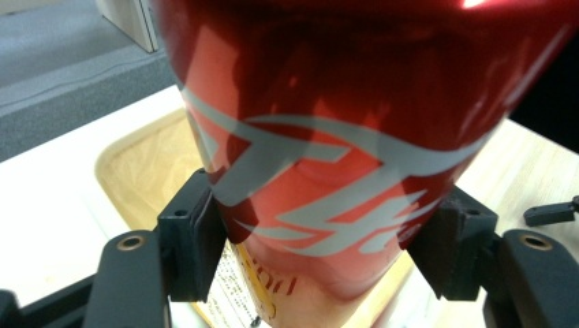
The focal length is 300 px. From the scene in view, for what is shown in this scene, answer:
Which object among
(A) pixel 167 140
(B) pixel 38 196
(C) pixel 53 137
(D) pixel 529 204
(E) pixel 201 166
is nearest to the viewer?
(A) pixel 167 140

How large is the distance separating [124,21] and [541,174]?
1.868 metres

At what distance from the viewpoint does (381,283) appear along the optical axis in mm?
265

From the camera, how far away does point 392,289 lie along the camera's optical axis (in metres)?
0.264

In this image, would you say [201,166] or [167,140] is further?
[201,166]

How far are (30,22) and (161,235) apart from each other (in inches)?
87.30

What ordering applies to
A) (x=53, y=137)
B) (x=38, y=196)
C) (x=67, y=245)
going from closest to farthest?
(x=67, y=245)
(x=38, y=196)
(x=53, y=137)

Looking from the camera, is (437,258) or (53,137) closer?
(437,258)

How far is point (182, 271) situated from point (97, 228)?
254 millimetres

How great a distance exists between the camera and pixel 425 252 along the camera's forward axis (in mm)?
84

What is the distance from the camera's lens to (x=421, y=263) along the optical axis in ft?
0.282

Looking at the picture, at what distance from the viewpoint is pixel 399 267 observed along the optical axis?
27.6cm

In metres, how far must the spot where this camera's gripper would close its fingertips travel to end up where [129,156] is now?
0.108

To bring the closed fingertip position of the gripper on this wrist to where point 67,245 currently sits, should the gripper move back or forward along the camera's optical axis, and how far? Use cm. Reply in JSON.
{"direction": "forward", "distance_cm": 14.7}

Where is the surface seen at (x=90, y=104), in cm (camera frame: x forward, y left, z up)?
(127.4, 86.1, 25.9)

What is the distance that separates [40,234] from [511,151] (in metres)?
0.539

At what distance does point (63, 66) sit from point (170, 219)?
1.778 meters

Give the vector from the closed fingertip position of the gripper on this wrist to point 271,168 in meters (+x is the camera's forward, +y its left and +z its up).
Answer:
(-0.061, 0.013, 0.007)

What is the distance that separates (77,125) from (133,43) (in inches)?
24.68

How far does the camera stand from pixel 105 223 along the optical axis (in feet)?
0.391

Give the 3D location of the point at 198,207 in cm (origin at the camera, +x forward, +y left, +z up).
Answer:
(7.5, 2.3, -1.1)

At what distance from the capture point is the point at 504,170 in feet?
1.206

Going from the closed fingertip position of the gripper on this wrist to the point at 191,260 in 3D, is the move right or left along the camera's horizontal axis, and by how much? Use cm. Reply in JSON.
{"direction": "left", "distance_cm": 3.3}

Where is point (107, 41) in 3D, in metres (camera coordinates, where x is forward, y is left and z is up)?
(1.573, 0.976, 0.656)

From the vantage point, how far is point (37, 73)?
4.468ft

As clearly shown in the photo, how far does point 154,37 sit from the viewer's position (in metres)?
1.524

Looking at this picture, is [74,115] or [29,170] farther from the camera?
[74,115]
